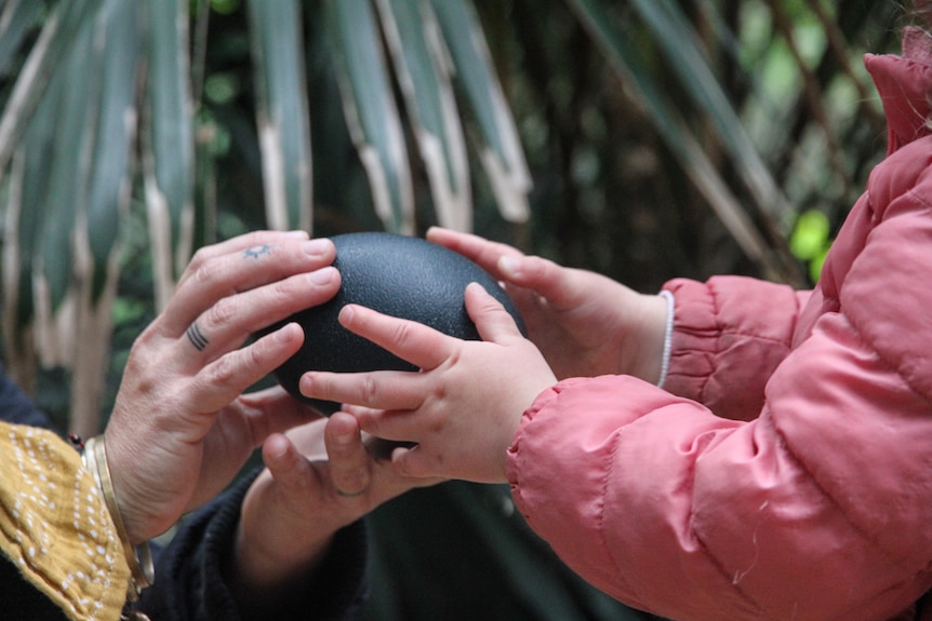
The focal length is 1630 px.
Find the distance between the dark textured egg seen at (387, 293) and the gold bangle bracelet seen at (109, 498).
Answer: Approximately 6.0 inches.
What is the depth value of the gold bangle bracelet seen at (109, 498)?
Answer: Approximately 28.0 inches.
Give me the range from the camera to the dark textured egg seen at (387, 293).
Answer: Approximately 27.6 inches.
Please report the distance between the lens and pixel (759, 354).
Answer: Approximately 30.3 inches.
